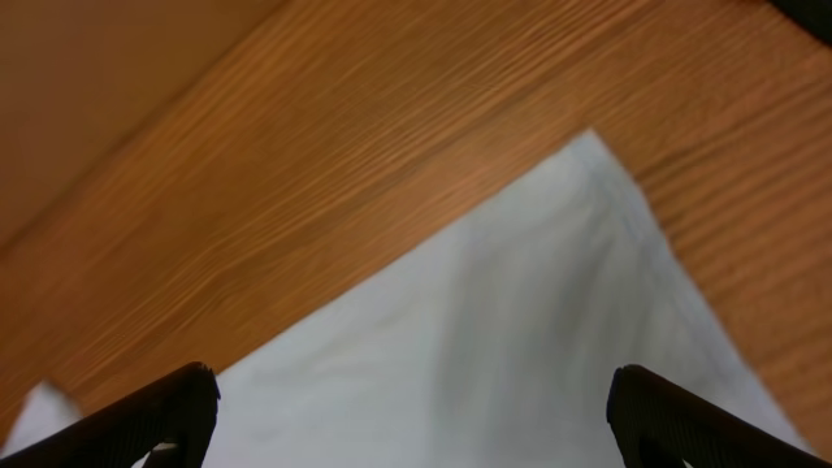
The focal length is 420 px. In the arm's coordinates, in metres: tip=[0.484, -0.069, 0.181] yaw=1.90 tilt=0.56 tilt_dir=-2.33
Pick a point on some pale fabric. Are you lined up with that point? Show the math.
Pale fabric: at (446, 369)
Where the gripper would land: (493, 303)
Gap right in the picture ≈ -0.030 m
Gap up in the picture ≈ -0.046 m
Picture right, in the arm's axes = (cos(yaw), sin(yaw)) = (cos(1.90), sin(1.90)) = (-0.323, 0.946)
Picture up, in the arm's axes = (-sin(yaw), cos(yaw)) = (-0.946, -0.323)
Move = gap right * picture right + gap up * picture up = -0.030 * (-0.323, 0.946) + (-0.046) * (-0.946, -0.323) = (0.053, -0.014) m
Goal = tip + move = (0.484, -0.069) + (0.053, -0.014) = (0.537, -0.083) m
Length of the move = sqrt(0.053^2 + (-0.014)^2) = 0.055 m
Lined up (within 0.02 m)? 0.055 >= 0.02, so no
